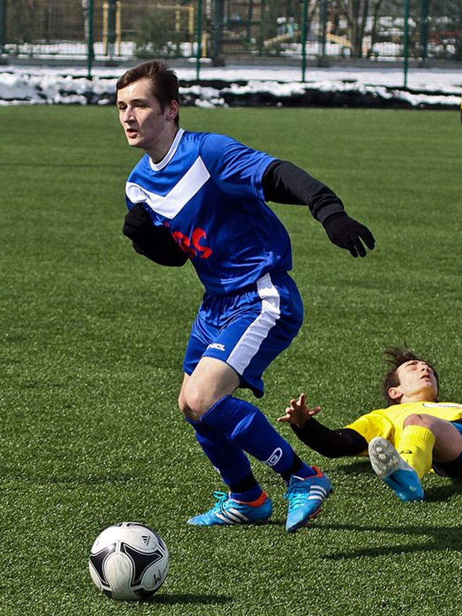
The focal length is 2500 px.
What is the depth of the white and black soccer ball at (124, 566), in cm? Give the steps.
Opposite edges: (88, 561), (169, 561)
Actual size ≈ 25.9 cm
Size in the image = 169 - 88 = 81 px
Distance from the camera = focal length * actual size / size in the image = 2500 * 25.9 / 81 = 799.4 cm
